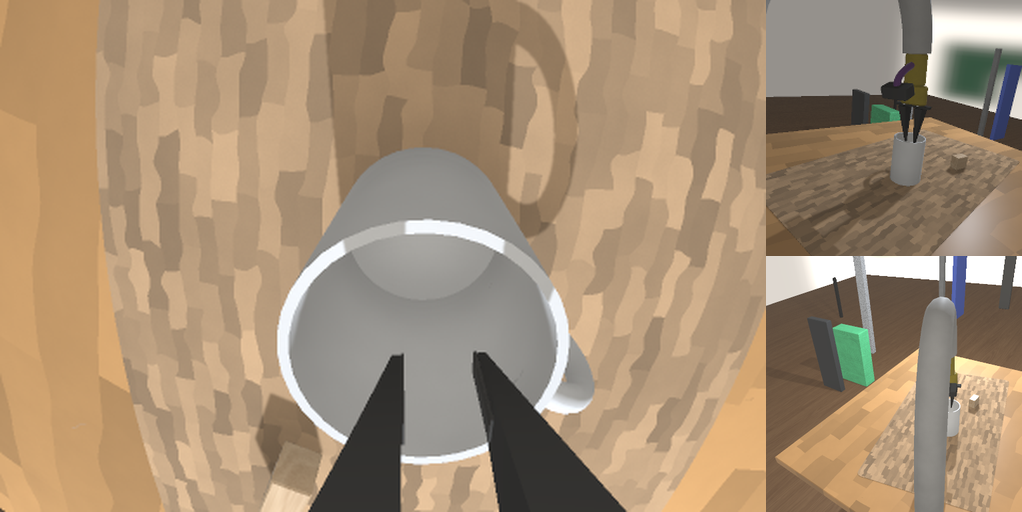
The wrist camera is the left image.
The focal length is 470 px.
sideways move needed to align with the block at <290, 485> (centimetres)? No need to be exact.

Left: 7 cm.

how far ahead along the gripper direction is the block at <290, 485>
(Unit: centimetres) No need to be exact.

Approximately 6 cm.

